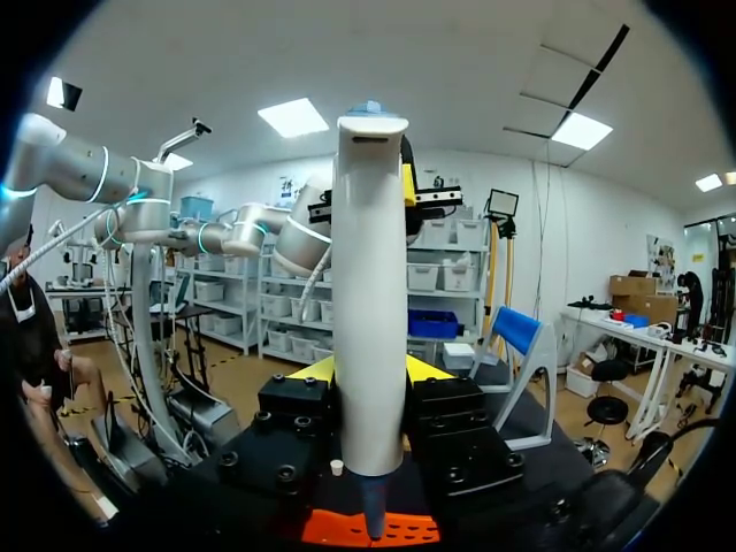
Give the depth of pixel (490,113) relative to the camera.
Around 176 cm
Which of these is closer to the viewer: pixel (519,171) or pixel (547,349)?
Pixel (547,349)
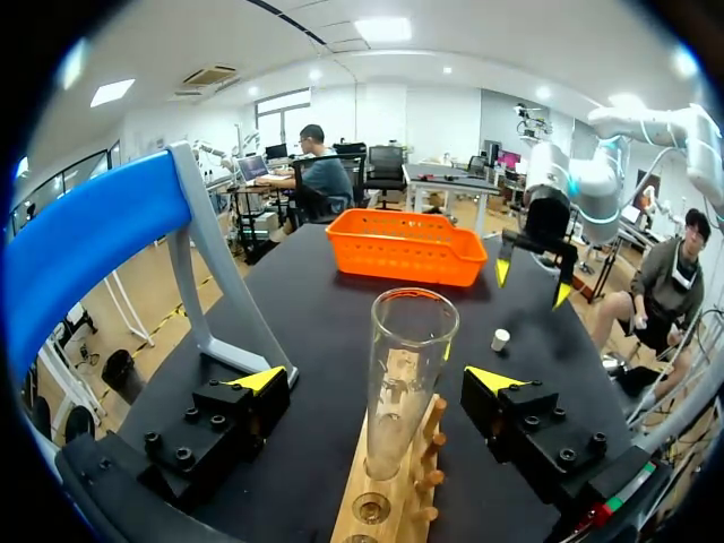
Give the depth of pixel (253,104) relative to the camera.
Around 442 cm
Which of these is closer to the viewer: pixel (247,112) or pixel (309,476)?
Pixel (309,476)
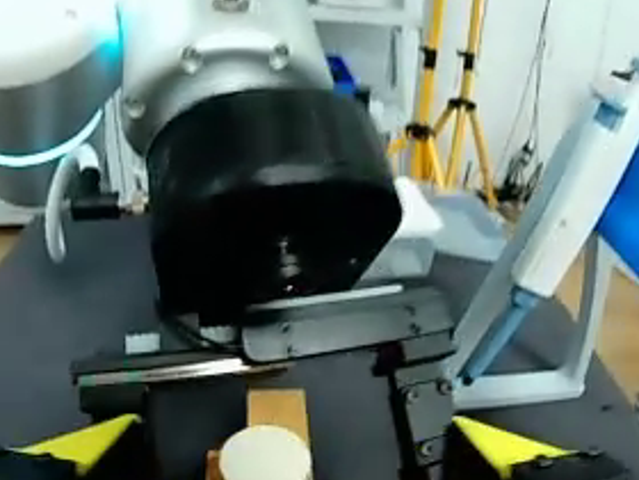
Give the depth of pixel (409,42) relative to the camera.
Around 208 cm
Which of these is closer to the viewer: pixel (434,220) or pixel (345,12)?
Pixel (434,220)
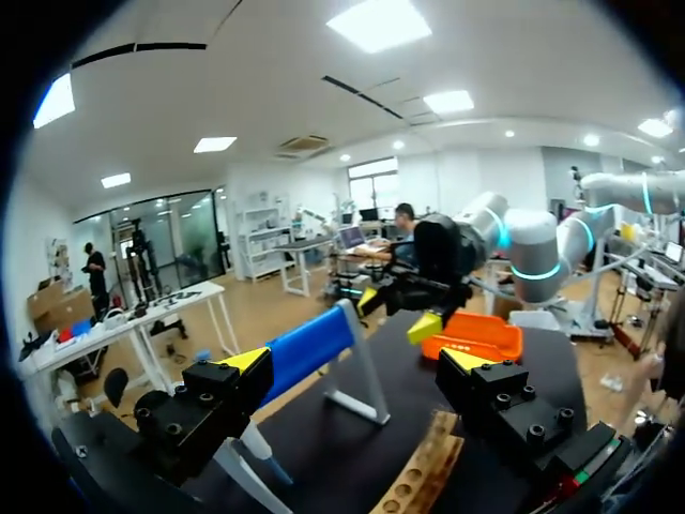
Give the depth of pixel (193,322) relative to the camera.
Around 259 cm
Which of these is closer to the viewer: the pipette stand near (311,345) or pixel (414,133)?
The pipette stand near (311,345)
